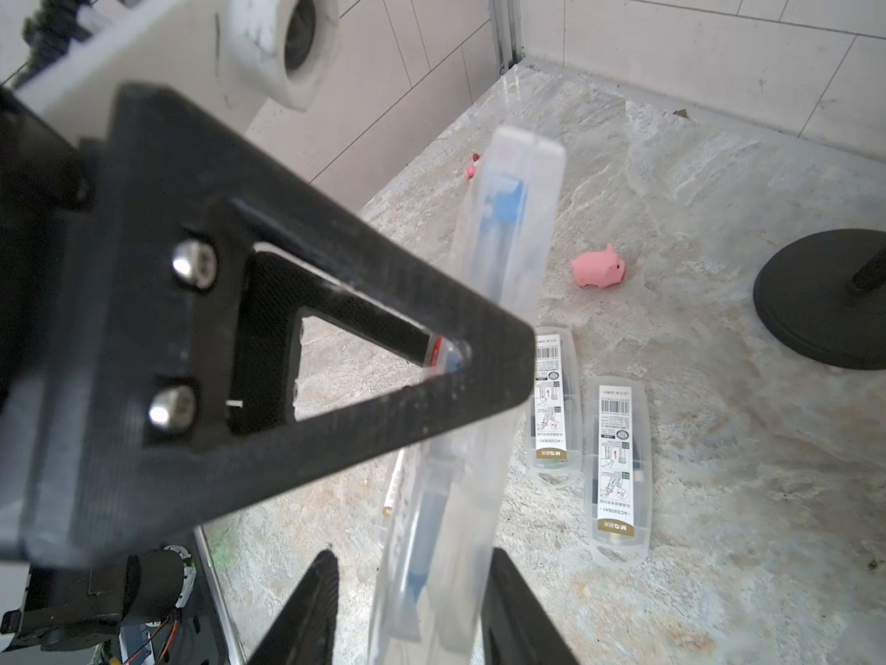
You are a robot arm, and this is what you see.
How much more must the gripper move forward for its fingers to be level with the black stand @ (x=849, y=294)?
215 millimeters

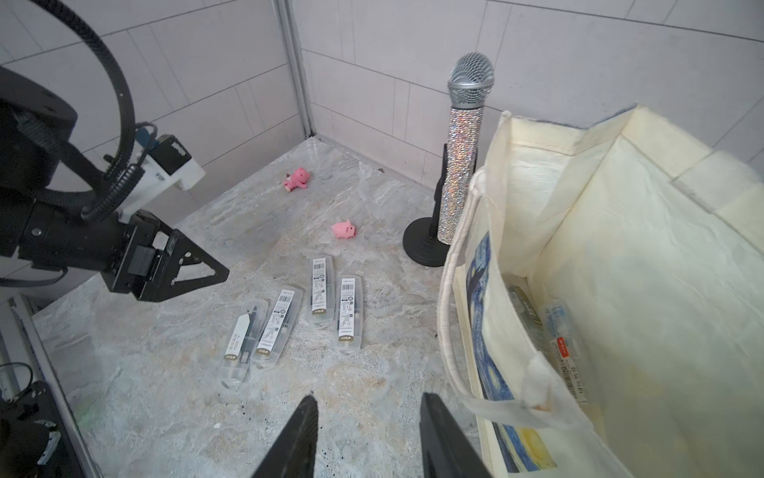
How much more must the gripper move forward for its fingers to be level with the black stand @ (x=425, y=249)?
413 millimeters

